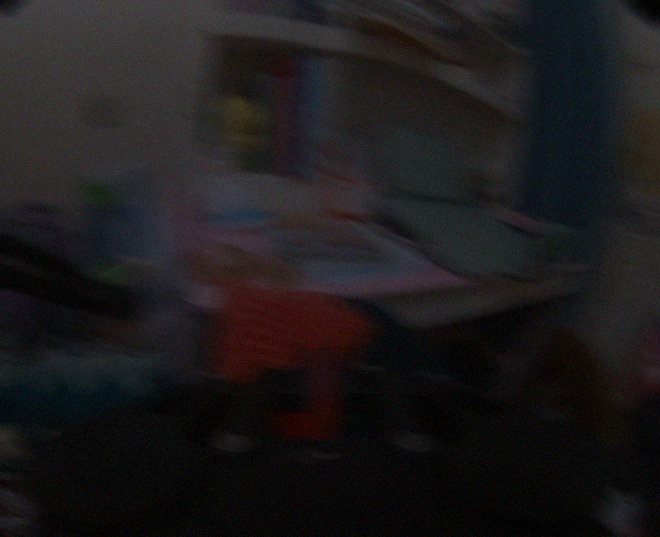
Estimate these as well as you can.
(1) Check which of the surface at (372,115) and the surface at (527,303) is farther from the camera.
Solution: That would be the surface at (527,303).
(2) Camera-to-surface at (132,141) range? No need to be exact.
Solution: Close to 26 in.
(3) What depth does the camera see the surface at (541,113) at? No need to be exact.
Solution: Depth: 32 in.
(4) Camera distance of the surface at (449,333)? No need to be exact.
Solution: It's roughly 50 in from the lens.
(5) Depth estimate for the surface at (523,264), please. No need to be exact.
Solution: Approximately 23 in.
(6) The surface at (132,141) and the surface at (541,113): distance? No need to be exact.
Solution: 54 in
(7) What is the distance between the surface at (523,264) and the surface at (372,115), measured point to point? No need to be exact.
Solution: About 25 in apart.
